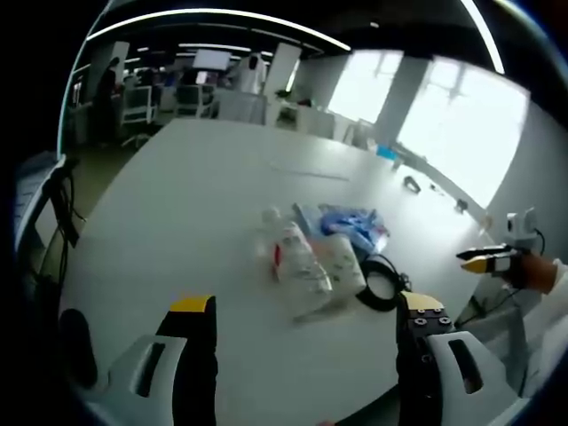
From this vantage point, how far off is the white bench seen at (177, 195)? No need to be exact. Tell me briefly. 321 millimeters from the camera.
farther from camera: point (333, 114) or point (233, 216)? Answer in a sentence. The more distant is point (333, 114).
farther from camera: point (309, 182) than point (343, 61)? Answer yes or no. No.
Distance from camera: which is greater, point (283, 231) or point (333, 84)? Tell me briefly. Farther: point (333, 84)
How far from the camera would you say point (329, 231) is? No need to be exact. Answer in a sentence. Point (329, 231) sits about 355 millimeters away.
